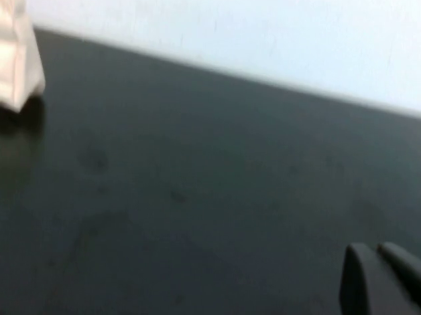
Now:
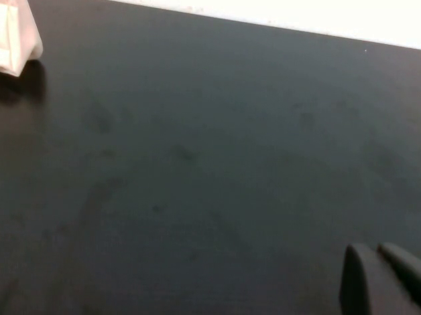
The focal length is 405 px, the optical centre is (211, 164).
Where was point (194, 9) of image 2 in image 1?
[191, 61]
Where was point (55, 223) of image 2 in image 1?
[44, 257]
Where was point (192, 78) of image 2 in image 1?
[187, 124]
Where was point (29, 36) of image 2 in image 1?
[34, 74]
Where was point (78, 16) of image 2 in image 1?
[81, 59]
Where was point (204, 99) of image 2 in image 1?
[197, 144]
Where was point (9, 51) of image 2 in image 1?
[12, 87]
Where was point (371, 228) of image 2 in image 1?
hidden
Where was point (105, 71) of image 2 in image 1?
[104, 112]
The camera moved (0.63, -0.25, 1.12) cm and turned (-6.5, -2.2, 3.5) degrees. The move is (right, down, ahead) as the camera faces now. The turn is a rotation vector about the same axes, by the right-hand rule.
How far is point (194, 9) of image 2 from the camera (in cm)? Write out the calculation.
In image 1: (191, 61)
Lens distortion: small
With the camera's turn undone = (191, 61) rotated by (6.5, 2.2, -3.5) degrees = (198, 12)
Shift in x = 198 − 194 = 4 px, too small to triangulate
Estimated depth ≈ 58.2 cm
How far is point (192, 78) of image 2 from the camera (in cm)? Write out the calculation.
In image 1: (187, 124)
Lens distortion: small
With the camera's turn undone = (187, 124) rotated by (6.5, 2.2, -3.5) degrees = (198, 78)
Shift in x = 198 − 192 = 6 px, too small to triangulate
Estimated depth ≈ 44.8 cm
